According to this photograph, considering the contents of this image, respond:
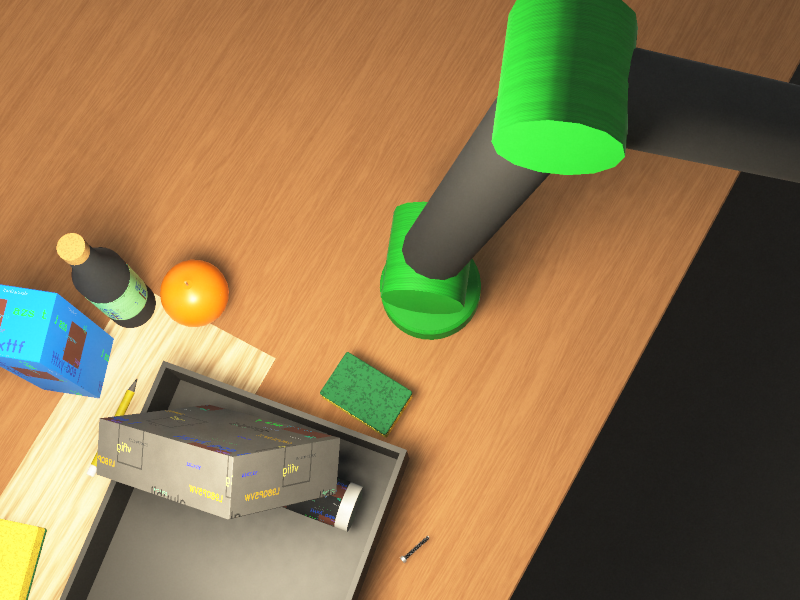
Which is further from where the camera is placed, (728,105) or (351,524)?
(351,524)

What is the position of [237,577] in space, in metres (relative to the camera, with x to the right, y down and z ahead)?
(-0.188, 0.320, 1.292)

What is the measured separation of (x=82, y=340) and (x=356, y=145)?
0.422 meters

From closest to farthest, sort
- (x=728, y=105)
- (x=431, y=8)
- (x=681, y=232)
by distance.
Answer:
(x=728, y=105), (x=681, y=232), (x=431, y=8)

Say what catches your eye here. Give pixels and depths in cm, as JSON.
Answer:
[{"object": "bottle", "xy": [107, 281], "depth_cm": 123.4}, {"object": "box", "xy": [52, 342], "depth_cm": 118.6}]

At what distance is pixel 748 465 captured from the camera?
2.188 metres

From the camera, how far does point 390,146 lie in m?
1.431

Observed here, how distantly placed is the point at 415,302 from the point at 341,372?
148 millimetres

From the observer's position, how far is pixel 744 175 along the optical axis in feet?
7.703

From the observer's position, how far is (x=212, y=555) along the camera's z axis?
4.266 feet

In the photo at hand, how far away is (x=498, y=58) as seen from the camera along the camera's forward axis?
4.781ft

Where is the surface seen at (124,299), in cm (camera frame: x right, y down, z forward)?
(-31.6, -0.1, 128.5)

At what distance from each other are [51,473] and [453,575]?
1.616 feet

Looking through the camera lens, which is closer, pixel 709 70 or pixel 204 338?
pixel 709 70

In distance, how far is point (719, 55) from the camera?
4.738ft

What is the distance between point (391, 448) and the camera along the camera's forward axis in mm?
1252

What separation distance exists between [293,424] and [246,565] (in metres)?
0.171

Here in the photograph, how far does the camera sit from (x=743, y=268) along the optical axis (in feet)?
7.528
